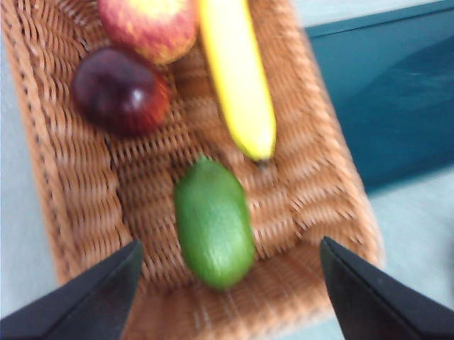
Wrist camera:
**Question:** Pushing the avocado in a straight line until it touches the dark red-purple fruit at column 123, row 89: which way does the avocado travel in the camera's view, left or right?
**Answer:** left

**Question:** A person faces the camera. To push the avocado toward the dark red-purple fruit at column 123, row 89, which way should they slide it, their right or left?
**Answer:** right

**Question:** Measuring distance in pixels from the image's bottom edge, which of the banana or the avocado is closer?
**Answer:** the avocado

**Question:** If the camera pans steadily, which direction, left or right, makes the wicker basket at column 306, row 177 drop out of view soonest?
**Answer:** left

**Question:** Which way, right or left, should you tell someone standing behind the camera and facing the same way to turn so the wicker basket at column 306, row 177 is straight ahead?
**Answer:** right

